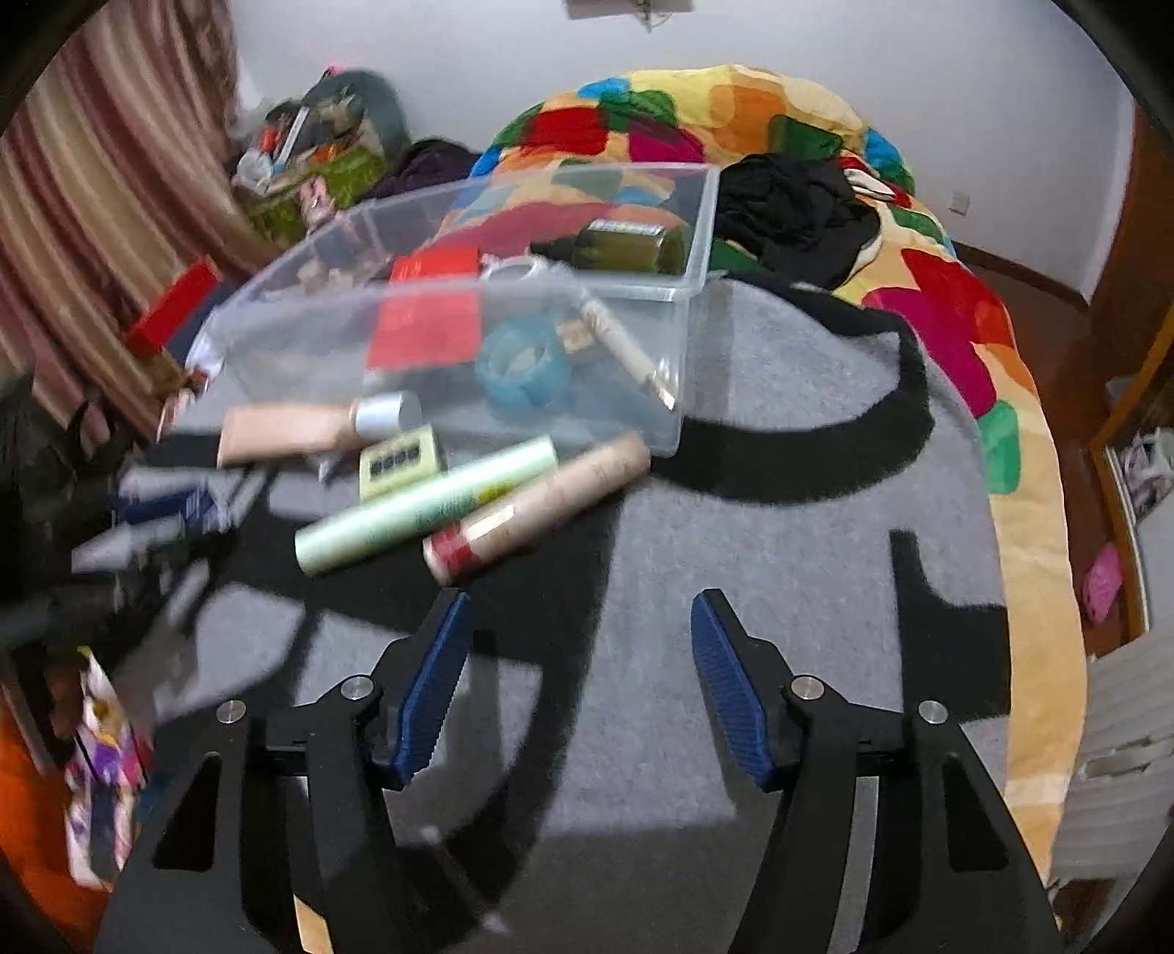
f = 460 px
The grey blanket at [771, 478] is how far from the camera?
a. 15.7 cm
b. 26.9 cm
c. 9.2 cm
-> a.
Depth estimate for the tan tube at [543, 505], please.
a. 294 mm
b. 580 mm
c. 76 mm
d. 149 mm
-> d.
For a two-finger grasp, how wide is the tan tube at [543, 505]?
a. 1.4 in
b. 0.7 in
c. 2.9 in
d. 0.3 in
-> b.
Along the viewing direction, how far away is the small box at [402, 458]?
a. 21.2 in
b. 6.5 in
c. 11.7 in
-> b.
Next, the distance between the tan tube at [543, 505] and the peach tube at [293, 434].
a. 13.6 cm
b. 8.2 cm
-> a.
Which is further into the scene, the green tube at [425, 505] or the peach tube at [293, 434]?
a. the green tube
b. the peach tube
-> b.
